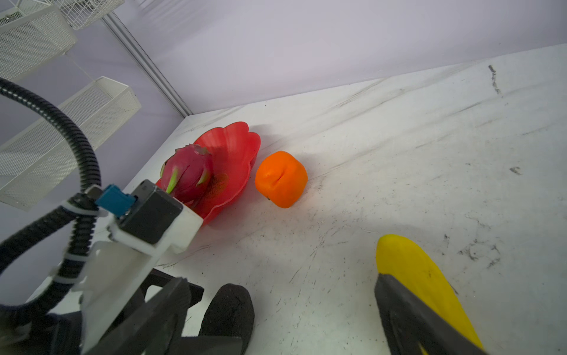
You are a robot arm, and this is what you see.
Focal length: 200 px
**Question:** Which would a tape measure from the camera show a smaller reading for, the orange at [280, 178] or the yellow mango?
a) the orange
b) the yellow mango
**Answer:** b) the yellow mango

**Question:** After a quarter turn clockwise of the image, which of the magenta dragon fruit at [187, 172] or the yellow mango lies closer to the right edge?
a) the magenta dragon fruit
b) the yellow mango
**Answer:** a) the magenta dragon fruit

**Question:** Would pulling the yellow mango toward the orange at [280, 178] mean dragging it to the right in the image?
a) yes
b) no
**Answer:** b) no

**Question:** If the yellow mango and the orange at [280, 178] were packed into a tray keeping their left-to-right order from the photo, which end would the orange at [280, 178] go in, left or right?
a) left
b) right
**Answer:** a) left

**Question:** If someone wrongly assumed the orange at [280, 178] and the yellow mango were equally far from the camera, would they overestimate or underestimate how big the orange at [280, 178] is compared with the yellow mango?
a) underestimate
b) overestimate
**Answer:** a) underestimate

